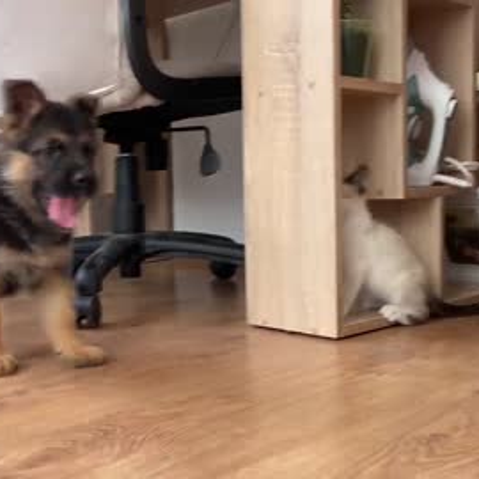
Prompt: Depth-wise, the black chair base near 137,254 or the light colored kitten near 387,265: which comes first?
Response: The light colored kitten

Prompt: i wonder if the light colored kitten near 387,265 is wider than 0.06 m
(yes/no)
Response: Yes

